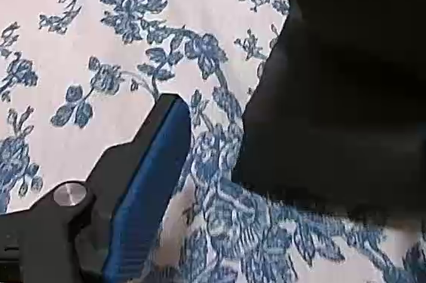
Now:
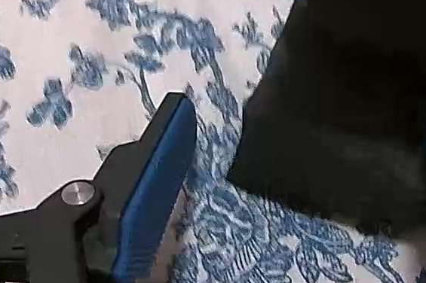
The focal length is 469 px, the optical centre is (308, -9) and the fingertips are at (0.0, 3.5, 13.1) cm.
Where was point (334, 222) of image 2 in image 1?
[328, 209]
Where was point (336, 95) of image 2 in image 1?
[328, 94]
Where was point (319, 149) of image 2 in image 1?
[317, 143]
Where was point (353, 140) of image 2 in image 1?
[350, 135]
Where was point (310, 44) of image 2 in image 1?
[306, 52]
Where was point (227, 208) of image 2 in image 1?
[233, 195]
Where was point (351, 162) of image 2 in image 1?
[348, 155]
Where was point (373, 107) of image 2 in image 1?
[369, 105]
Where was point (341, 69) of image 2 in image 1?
[338, 74]
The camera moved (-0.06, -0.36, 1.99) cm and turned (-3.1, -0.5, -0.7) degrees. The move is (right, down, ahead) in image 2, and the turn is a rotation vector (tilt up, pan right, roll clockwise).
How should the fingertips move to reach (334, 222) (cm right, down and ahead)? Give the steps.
In image 1: (328, 209)
Lens distortion: noticeable, but triangulation still works here
With the camera's turn undone = (328, 209) rotated by (3.1, 0.5, 0.7) degrees = (329, 179)
Disparity in y = 179 - 222 = -43 px
Pixels from centre = 179 - (-9) = 188 px
Depth = (focal length · move down - pixels from centre · move ahead) / disparity = (469 · (-0.36) - 188 · 1.99) / (-43) = (-168.84 - 374.12) / (-43) = -542.96 / (-43) = 12.6 cm
Right of the camera ≈ 0.8 cm
Down from the camera ≈ 6.8 cm
Offset = (right, down, depth) - fingertips = (0.8, 6.8, 12.6) - (0.0, 3.5, 13.1) = (0.8, 3.3, -0.5) cm
Between the fingers? no
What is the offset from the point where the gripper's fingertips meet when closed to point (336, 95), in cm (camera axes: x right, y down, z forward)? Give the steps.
In image 1: (328, 94)
Lens distortion: small
With the camera's turn undone = (328, 94) rotated by (3.1, 0.5, 0.7) degrees = (331, 68)
Disparity in y = 68 - 95 = -27 px
Pixels from centre = 68 - (-9) = 77 px
Depth = (focal length · move down - pixels from centre · move ahead) / disparity = (469 · (-0.36) - 77 · 1.99) / (-27) = (-168.84 - 153.23) / (-27) = -322.07 / (-27) = 11.9 cm
Right of the camera = (x - centre x) · depth / focal length = (336 - 308) · 11.9 / 469 = 0.7 cm
Down from the camera = (y - centre y) · depth / focal length = (95 - (-9)) · 11.9 / 469 = 2.6 cm
Offset = (right, down, depth) - fingertips = (0.7, 2.6, 11.9) - (0.0, 3.5, 13.1) = (0.7, -0.9, -1.2) cm
Between the fingers? maybe
